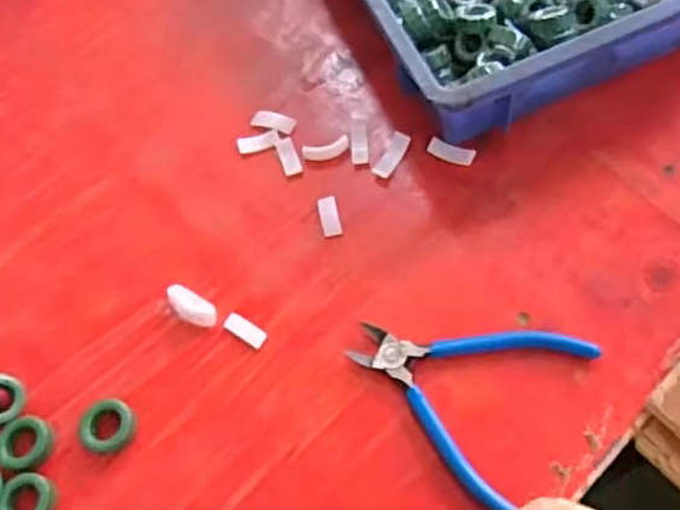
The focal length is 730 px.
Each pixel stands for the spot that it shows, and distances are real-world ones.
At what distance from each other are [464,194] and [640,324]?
0.15 metres

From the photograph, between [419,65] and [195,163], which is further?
[195,163]

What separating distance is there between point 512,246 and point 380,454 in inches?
6.33

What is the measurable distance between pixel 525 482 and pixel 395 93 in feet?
0.97

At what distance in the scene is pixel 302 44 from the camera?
0.58 meters

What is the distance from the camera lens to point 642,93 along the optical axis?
52.0cm

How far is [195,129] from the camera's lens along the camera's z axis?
0.57 meters

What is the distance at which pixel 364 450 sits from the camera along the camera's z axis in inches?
17.51

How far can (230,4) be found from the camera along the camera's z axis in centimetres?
62.0

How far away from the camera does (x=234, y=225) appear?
530mm

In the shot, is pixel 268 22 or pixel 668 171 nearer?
pixel 668 171

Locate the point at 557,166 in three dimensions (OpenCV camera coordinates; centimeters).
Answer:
(15.8, -6.5, 50.6)

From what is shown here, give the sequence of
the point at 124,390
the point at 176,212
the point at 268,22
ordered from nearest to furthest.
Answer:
1. the point at 124,390
2. the point at 176,212
3. the point at 268,22

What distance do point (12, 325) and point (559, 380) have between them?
1.188ft

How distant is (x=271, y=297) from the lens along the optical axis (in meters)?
0.50

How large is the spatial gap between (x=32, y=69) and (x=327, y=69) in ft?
0.80

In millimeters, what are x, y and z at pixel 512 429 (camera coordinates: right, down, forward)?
(105, 103, 436)

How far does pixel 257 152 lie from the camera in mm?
547

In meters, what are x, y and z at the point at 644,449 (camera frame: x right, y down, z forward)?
(0.185, 0.118, 0.433)

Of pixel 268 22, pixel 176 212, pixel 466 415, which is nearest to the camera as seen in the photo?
pixel 466 415

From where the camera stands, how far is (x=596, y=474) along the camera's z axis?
421mm

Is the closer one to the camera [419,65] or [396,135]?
[419,65]

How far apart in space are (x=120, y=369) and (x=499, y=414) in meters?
0.24
